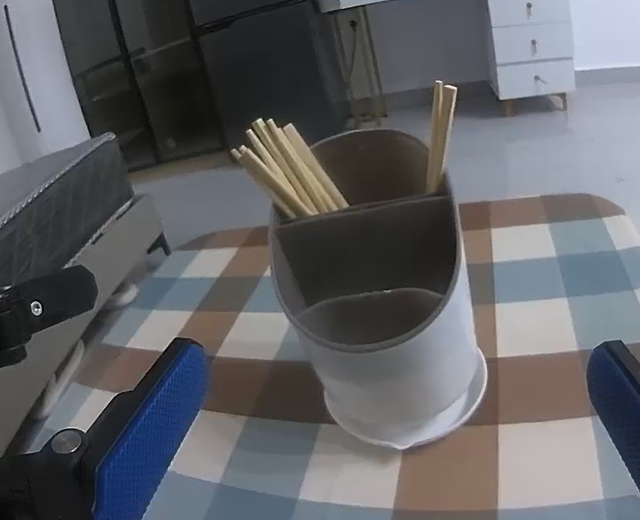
Going straight from the surface at (x=490, y=387) to the surface at (x=286, y=389) covers 0.160 meters.
The surface at (x=366, y=103) lies at roughly 2.186 meters from the camera.
The direct distance between the surface at (x=58, y=254) and the surface at (x=453, y=172) works out to 1.194 meters.
Checking the surface at (x=556, y=207) against the surface at (x=490, y=387), the farther from the camera turns out to be the surface at (x=556, y=207).
Of the surface at (x=453, y=172) and the surface at (x=58, y=254), the one with the larger depth is the surface at (x=453, y=172).
